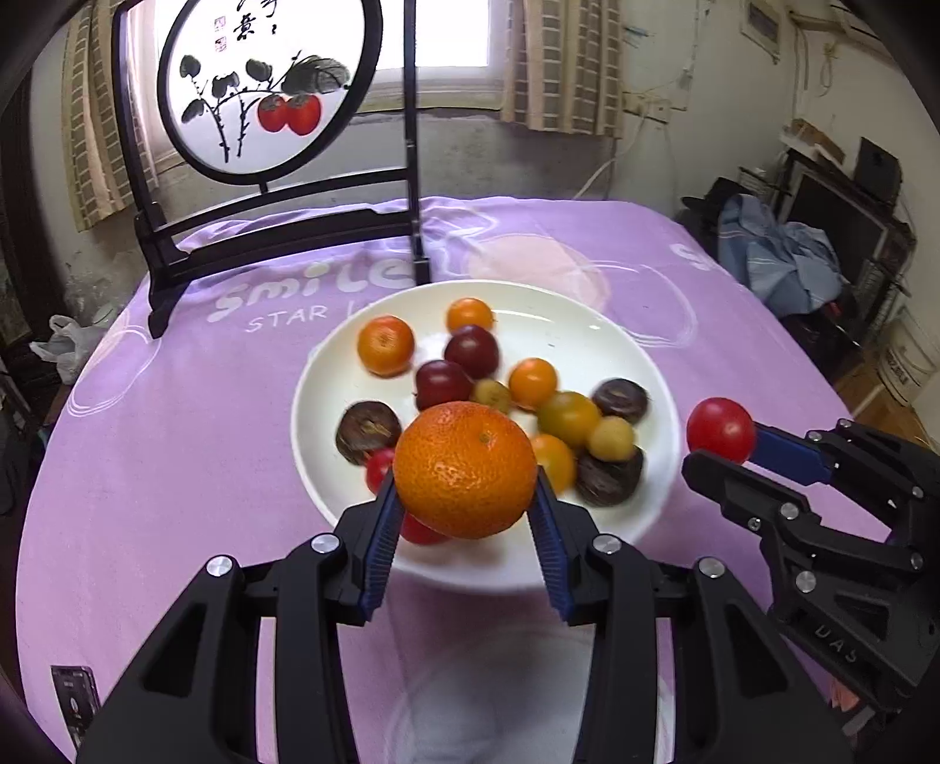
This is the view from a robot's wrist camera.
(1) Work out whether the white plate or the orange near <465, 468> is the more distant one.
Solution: That's the white plate.
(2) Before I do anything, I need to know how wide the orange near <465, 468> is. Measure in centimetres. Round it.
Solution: I'd say 4 centimeters.
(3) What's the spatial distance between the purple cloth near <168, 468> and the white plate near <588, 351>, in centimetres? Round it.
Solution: About 35 centimeters apart.
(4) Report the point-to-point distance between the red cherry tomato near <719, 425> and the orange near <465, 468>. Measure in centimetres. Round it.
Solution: Approximately 10 centimeters.
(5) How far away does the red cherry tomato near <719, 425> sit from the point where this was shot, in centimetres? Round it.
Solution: I'd estimate 11 centimeters.
